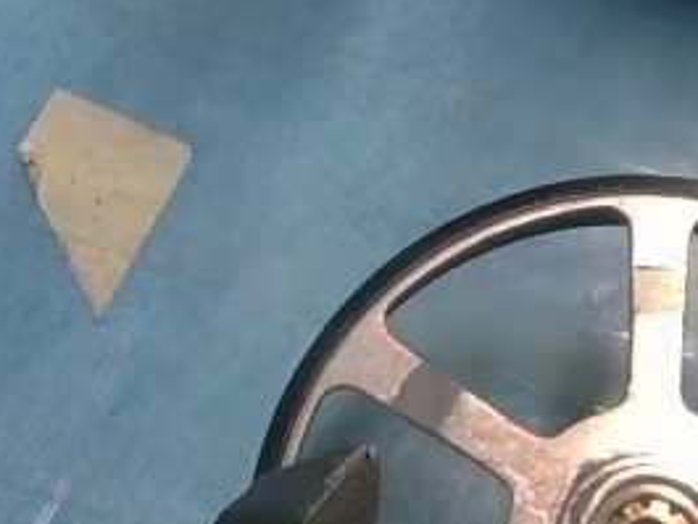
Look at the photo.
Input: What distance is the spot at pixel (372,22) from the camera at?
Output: Approximately 171 mm.
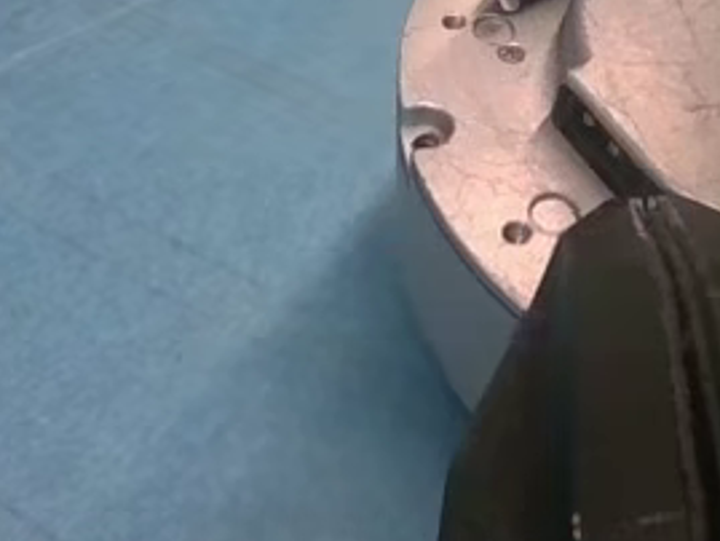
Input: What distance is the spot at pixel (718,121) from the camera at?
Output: Approximately 109 mm.
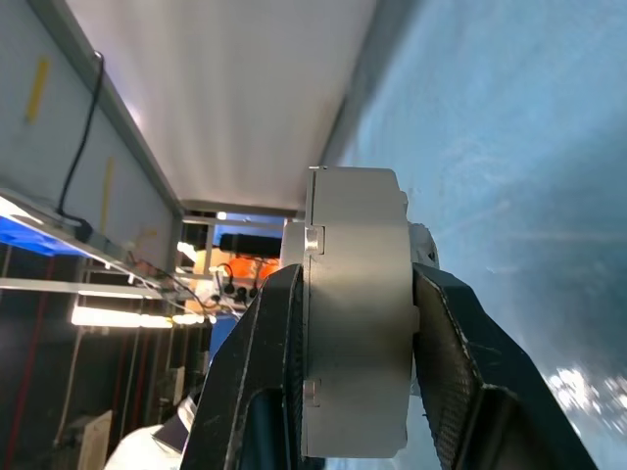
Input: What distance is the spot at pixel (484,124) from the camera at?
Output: Approximately 213 mm.
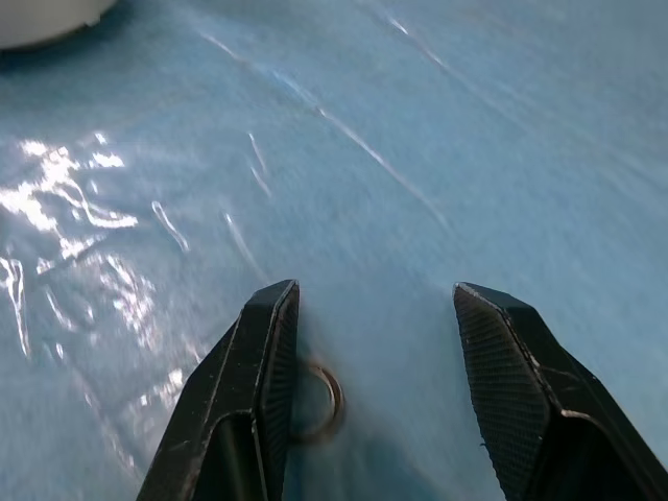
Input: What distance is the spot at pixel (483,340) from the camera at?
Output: Approximately 85 mm.
